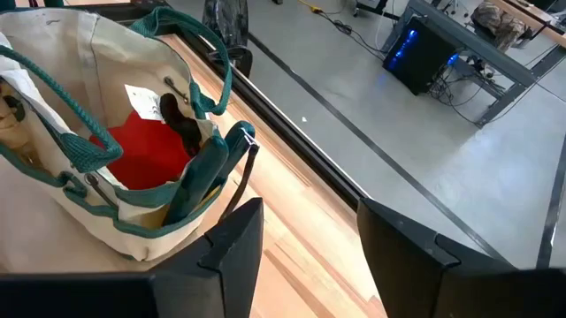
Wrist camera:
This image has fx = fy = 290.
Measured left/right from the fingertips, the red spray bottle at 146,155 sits 13.2cm to the left.
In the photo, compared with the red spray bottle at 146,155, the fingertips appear lower.
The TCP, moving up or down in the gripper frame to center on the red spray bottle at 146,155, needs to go 2.7cm down.
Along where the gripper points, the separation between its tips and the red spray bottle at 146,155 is 13.4cm.
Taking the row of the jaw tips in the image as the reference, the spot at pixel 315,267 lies below it.
